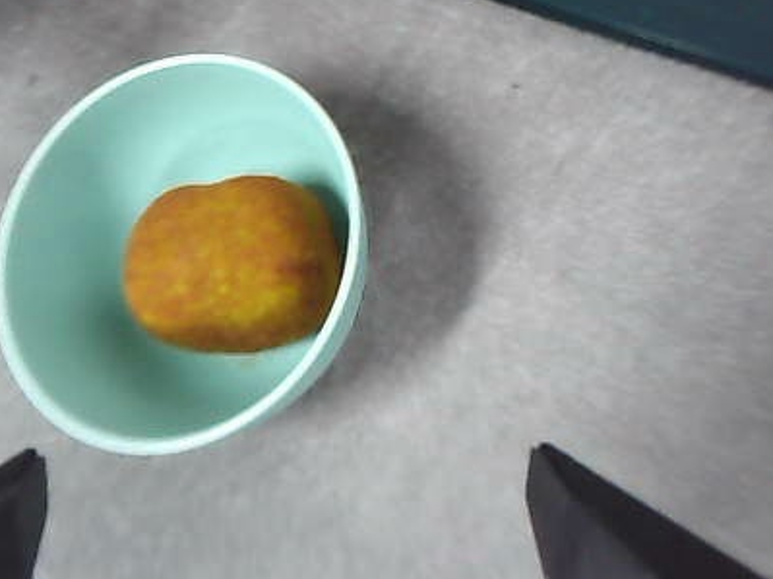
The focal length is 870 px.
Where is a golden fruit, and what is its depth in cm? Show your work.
Location: (229, 268)
Opposite edges: (233, 179), (233, 351)
Size in pixels = 351 − 179 = 172 px
Real size ≈ 5.3 cm
Distance from the camera = focal length × real size ÷ size in pixels = 870 × 5.3 ÷ 172 = 26.8 cm
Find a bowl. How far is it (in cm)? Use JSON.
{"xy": [68, 366], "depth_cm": 28.1}
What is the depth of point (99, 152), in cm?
29.3
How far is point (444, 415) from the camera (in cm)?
26.8
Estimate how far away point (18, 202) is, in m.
0.282
